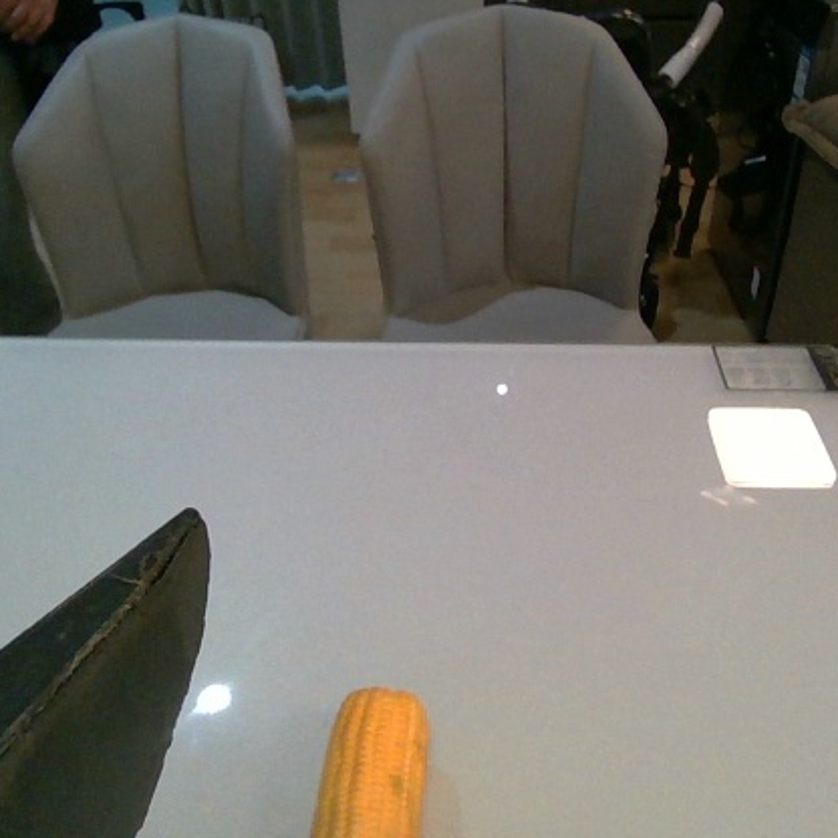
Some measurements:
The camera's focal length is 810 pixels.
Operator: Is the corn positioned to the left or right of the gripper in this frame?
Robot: left
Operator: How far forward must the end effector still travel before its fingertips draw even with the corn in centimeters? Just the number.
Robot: 14.6
